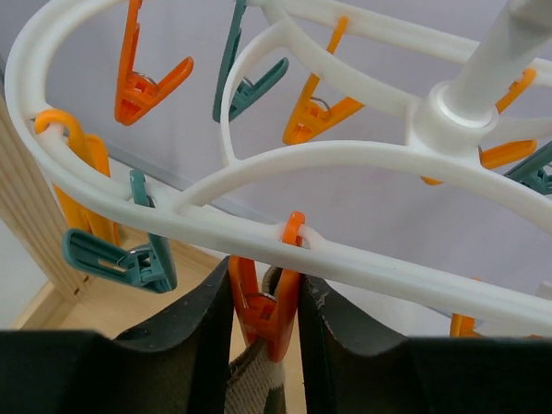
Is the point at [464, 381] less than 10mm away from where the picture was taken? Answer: No.
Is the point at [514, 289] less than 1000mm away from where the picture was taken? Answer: Yes.
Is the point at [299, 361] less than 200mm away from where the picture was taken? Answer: No.
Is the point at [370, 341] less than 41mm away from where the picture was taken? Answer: No.
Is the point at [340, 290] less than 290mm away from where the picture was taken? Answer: No.
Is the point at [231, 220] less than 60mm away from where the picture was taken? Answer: No.
